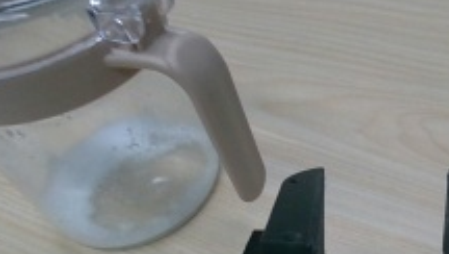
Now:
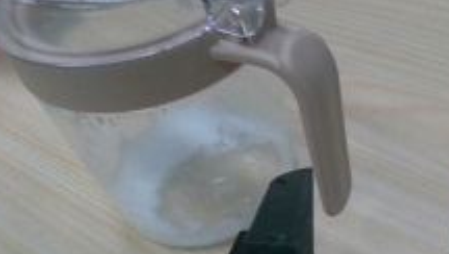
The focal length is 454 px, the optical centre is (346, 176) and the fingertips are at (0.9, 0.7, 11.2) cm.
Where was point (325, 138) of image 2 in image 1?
[225, 130]
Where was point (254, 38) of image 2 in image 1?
[142, 44]
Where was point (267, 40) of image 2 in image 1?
[155, 45]
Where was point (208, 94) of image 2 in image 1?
[112, 99]
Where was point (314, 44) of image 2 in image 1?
[199, 45]
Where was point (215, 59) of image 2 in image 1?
[110, 66]
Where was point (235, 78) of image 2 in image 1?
[136, 82]
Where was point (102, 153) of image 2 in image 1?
[19, 164]
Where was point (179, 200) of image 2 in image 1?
[111, 204]
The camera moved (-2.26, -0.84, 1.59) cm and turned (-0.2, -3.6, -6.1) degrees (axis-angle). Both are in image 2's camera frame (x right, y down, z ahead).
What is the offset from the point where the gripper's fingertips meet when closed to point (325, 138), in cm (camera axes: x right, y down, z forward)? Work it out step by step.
Same point in image 1: (225, 130)
Lens distortion: small
Without the rotation = (225, 130) rotated by (0.2, 3.6, 6.1) degrees = (261, 118)
Shift in x = 261 − 325 = -64 px
Pixels from centre = 261 − 346 = -85 px
Depth = (focal length × move right − pixels from centre × move ahead) ÷ shift = (454 × (-2.26) − (-85) × 1.59) ÷ (-64) = (-1026.04 − (-135.15)) ÷ (-64) = -890.89 ÷ (-64) = 13.9 cm
Right of the camera = (x − centre x) × depth ÷ focal length = (325 − 346) × 13.9 ÷ 454 = -0.6 cm
Down from the camera = (y − centre y) × depth ÷ focal length = (138 − 176) × 13.9 ÷ 454 = -1.2 cm
Offset = (right, down, depth) − fingertips = (-0.6, -1.2, 13.9) − (0.9, 0.7, 11.2) = (-1.5, -1.9, 2.7) cm
Would the fingertips close on that exact spot? no
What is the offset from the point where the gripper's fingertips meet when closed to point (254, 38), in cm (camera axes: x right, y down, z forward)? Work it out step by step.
Same point in image 1: (142, 44)
Lens distortion: small
Without the rotation = (142, 44) rotated by (0.2, 3.6, 6.1) degrees = (190, 27)
Shift in x = 190 − 254 = -64 px
Pixels from centre = 190 − 346 = -156 px
Depth = (focal length × move right − pixels from centre × move ahead) ÷ shift = (454 × (-2.26) − (-156) × 1.59) ÷ (-64) = (-1026.04 − (-248.04)) ÷ (-64) = -778 ÷ (-64) = 12.2 cm
Right of the camera = (x − centre x) × depth ÷ focal length = (254 − 346) × 12.2 ÷ 454 = -2.5 cm
Down from the camera = (y − centre y) × depth ÷ focal length = (38 − 176) × 12.2 ÷ 454 = -3.7 cm
Offset = (right, down, depth) − fingertips = (-2.5, -3.7, 12.2) − (0.9, 0.7, 11.2) = (-3.4, -4.4, 1.0) cm
Would the fingertips close on that exact spot? no
